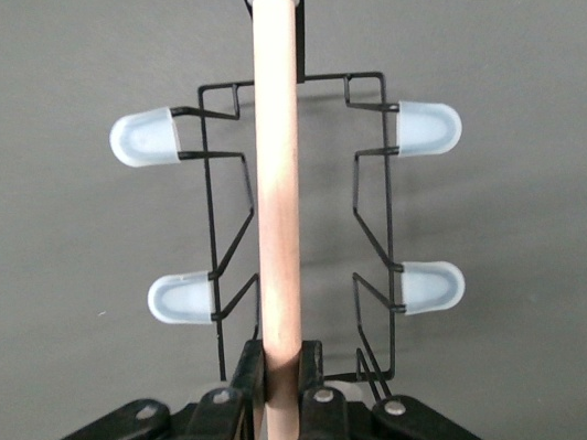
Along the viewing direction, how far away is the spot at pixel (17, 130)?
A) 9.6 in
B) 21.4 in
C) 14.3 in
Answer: C
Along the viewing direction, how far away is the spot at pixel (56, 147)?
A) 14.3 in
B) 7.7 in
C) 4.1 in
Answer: A
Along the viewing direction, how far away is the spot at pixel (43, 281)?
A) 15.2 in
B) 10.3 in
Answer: A
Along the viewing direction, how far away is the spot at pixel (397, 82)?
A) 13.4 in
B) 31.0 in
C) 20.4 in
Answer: A
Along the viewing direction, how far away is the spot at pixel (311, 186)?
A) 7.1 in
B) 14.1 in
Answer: B
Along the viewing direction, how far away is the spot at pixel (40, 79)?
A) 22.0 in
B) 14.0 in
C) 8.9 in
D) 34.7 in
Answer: B
